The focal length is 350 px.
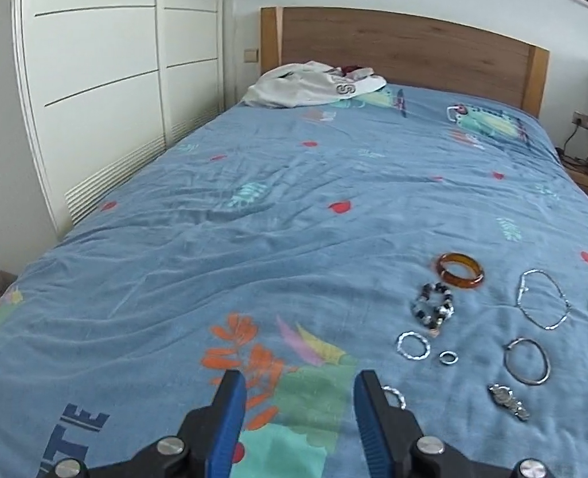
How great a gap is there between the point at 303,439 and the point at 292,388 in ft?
0.193

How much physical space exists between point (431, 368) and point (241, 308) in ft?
0.789

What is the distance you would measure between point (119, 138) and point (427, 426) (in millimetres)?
1324

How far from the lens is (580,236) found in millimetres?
628

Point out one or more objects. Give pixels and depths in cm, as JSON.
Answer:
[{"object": "blue patterned bedspread", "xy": [248, 245], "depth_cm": 53.3}]

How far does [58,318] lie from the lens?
0.424 m

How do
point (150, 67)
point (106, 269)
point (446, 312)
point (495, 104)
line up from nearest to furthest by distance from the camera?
1. point (446, 312)
2. point (106, 269)
3. point (150, 67)
4. point (495, 104)

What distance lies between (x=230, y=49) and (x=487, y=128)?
4.916 ft

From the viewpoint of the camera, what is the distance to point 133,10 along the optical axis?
1056 mm

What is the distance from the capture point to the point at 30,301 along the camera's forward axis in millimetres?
462

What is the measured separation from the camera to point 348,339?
38.9 cm

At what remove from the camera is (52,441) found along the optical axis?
26.4 cm

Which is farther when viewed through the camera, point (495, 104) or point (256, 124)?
point (495, 104)

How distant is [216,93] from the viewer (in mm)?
1960

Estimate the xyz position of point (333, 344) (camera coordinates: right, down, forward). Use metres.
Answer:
(0.044, 0.118, 0.385)

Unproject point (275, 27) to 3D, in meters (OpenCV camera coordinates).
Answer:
(-0.108, -1.182, 1.700)

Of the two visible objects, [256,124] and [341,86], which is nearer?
[256,124]

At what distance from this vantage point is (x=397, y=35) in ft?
5.167
